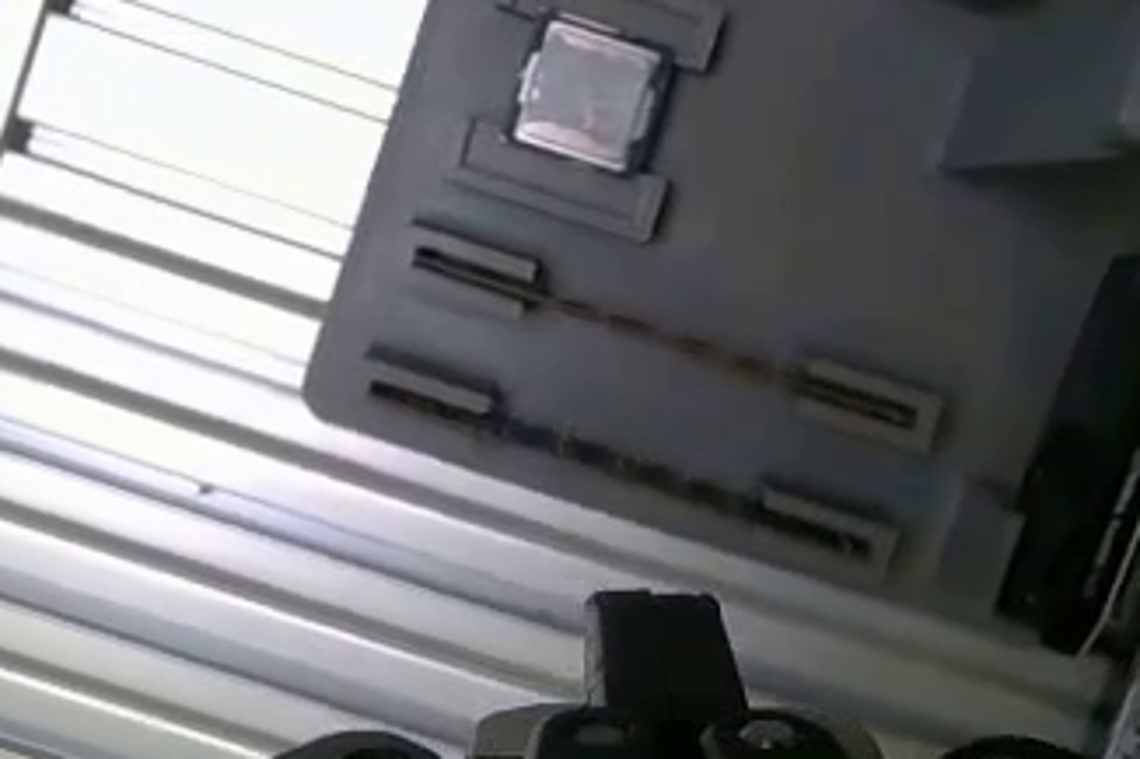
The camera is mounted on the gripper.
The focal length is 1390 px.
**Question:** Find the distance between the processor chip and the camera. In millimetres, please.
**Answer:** 356

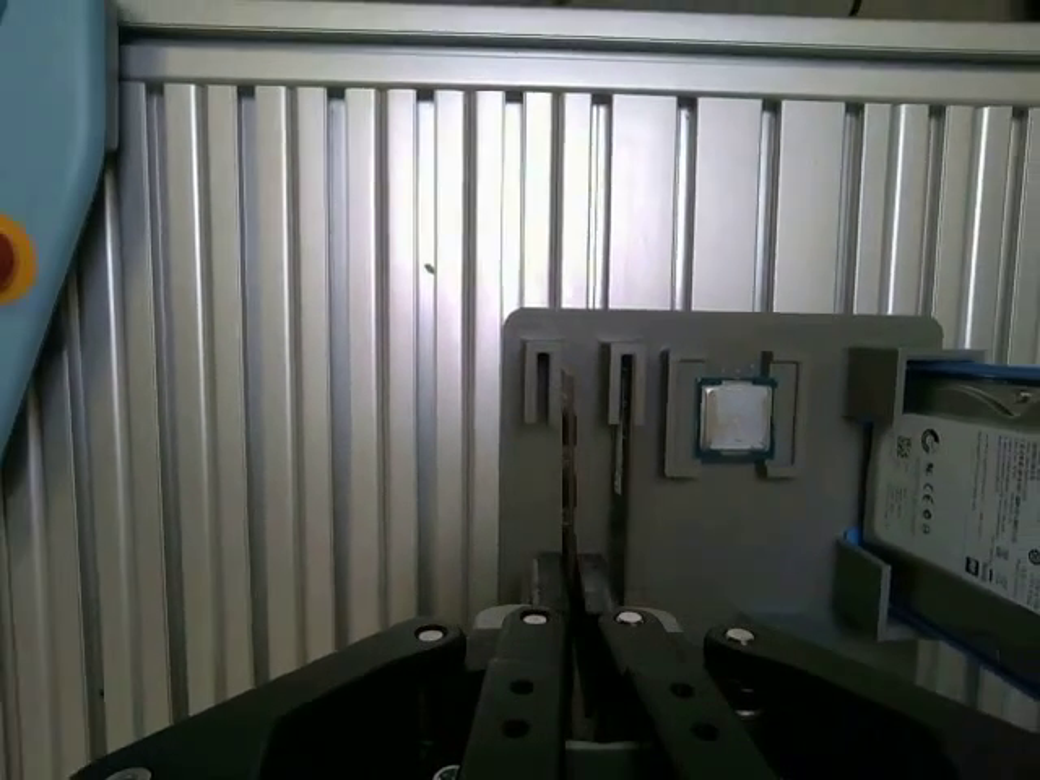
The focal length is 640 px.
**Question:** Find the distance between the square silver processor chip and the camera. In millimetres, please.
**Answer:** 283

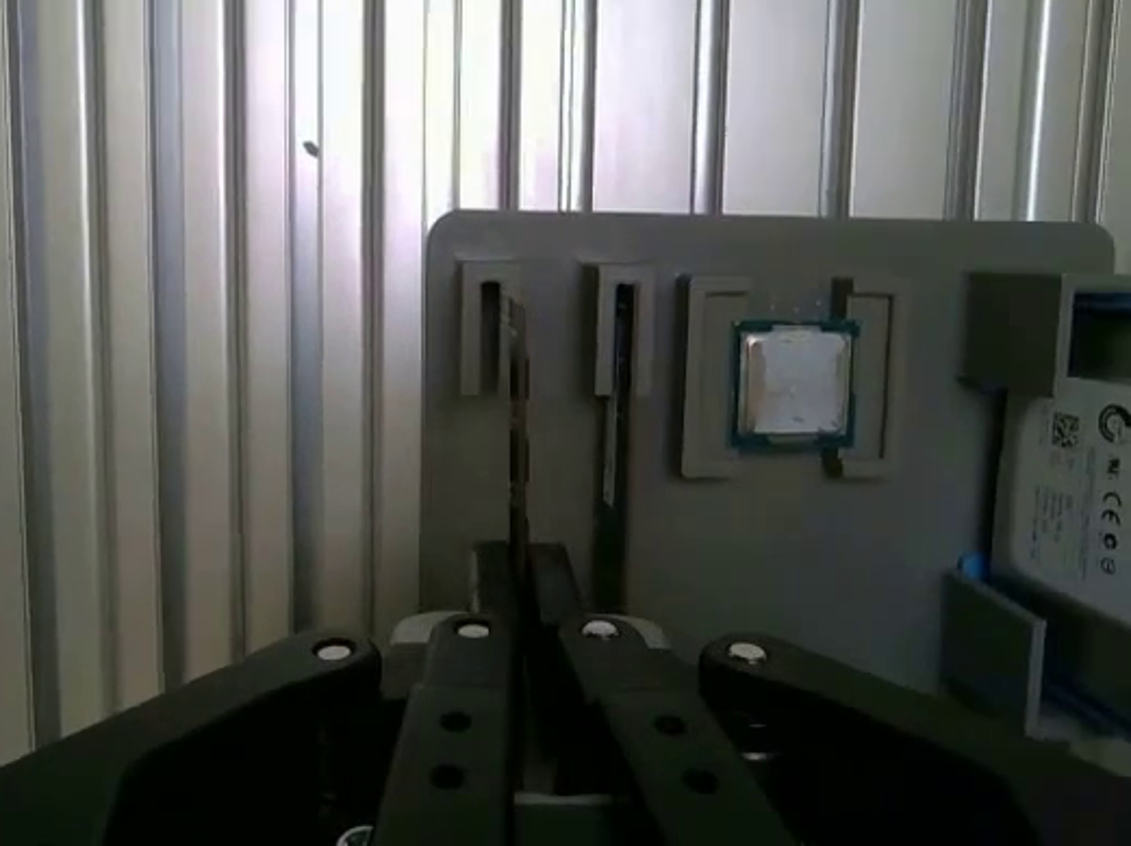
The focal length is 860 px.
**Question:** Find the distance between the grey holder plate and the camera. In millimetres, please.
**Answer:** 256

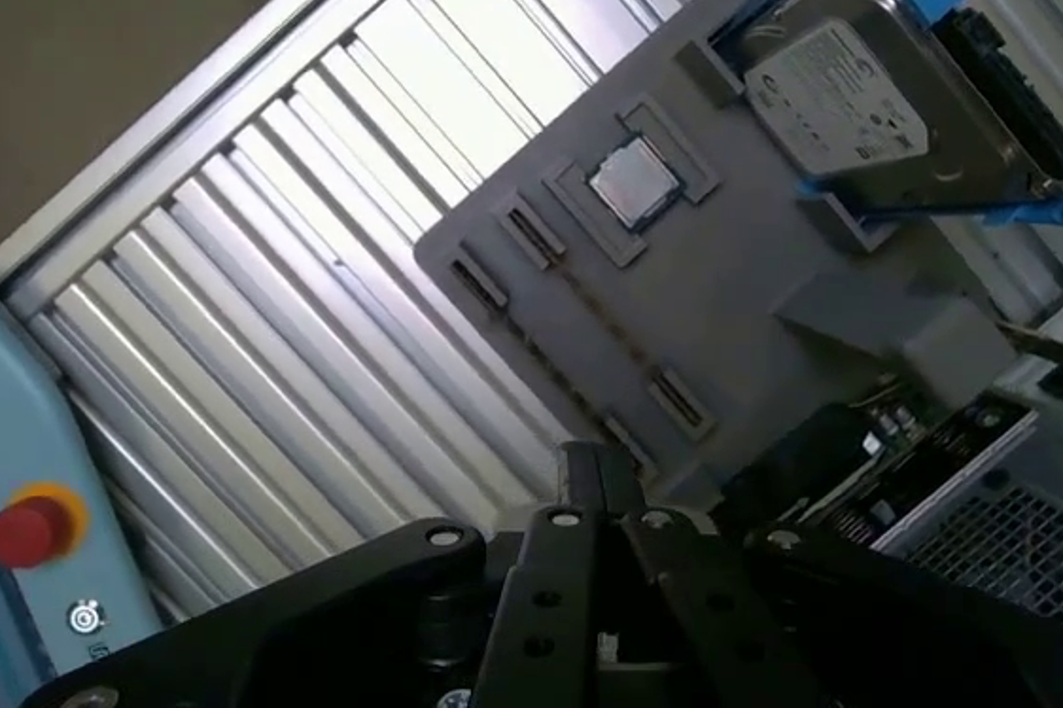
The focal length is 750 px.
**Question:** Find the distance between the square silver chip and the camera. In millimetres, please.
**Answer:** 354

